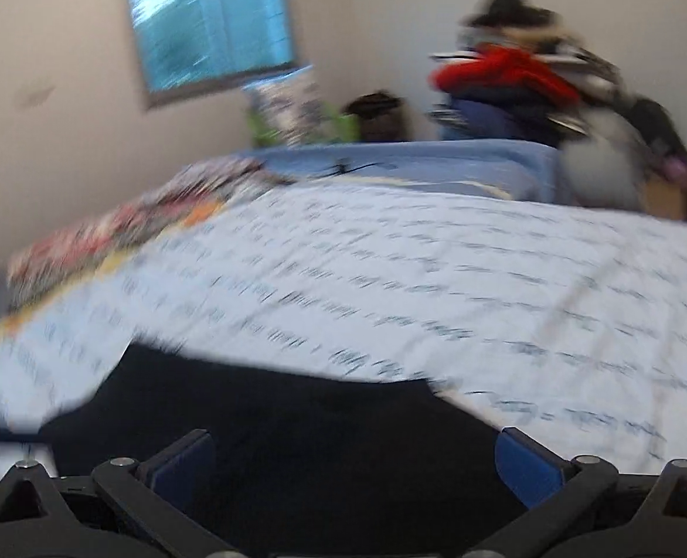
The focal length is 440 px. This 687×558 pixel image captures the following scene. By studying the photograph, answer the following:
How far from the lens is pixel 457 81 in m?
1.948

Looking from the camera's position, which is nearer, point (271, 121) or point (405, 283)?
point (405, 283)

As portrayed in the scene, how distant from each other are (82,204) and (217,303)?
5.796ft

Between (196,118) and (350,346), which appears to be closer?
(350,346)

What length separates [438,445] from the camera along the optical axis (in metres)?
0.267

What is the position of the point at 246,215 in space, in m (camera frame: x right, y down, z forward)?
(-0.199, -0.132, 0.882)

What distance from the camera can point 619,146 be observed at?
1.629m

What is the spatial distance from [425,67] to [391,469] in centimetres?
286.1

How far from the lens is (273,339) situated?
43.4 cm

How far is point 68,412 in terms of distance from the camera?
14.68 inches

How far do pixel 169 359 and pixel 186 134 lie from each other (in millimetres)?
2088

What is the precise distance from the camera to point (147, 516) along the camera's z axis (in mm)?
65

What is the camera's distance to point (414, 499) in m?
0.234

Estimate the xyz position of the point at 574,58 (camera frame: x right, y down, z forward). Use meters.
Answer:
(1.028, -1.050, 1.623)

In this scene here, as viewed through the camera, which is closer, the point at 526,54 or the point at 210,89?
the point at 526,54

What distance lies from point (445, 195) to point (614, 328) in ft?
1.593

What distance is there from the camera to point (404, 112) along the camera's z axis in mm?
2907

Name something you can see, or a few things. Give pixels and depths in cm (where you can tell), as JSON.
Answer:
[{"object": "pants", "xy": [302, 437], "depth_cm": 29.7}, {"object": "blue sheet", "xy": [419, 164], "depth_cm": 124.0}, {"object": "red garment", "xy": [502, 78], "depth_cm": 170.8}, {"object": "colourful patterned blanket", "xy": [126, 231], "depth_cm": 113.7}, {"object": "window", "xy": [208, 15]}]
